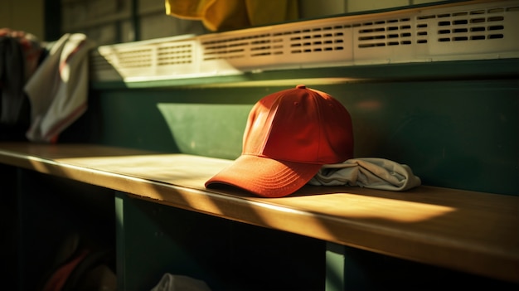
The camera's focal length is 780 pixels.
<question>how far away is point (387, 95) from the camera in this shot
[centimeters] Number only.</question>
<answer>134.8</answer>
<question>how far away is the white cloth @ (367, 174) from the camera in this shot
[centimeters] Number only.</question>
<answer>124.4</answer>
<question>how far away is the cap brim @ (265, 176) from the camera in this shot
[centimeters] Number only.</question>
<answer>116.6</answer>
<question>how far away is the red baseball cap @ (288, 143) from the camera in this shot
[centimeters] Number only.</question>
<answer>120.3</answer>
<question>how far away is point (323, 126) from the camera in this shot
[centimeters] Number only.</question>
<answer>122.6</answer>
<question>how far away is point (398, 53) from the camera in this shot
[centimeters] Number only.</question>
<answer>130.6</answer>
